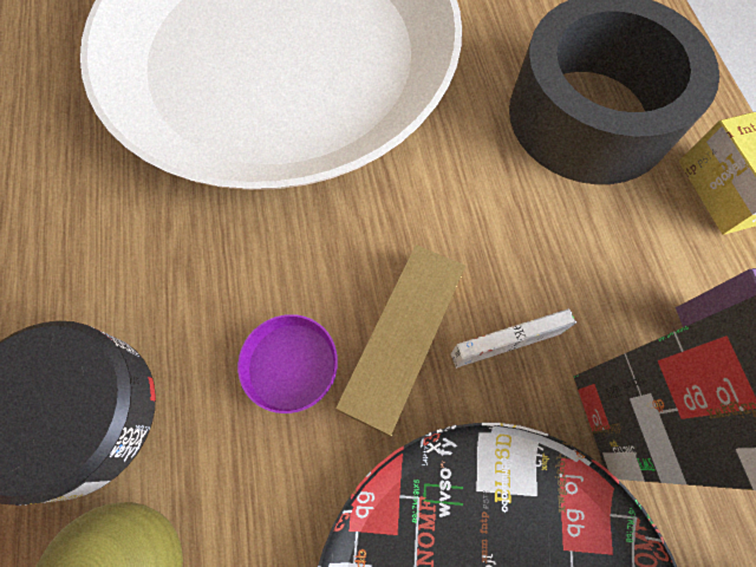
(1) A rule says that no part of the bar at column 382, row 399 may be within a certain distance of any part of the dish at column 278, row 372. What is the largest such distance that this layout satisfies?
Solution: About 0.3 in
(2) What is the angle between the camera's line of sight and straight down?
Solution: About 21 degrees
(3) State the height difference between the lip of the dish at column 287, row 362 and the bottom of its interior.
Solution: About 0.4 in
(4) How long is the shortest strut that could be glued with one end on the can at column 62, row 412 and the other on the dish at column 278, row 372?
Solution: About 1.9 in
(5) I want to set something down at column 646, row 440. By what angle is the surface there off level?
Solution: About 90 degrees
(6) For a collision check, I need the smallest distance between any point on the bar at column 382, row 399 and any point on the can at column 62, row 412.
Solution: About 3.8 in
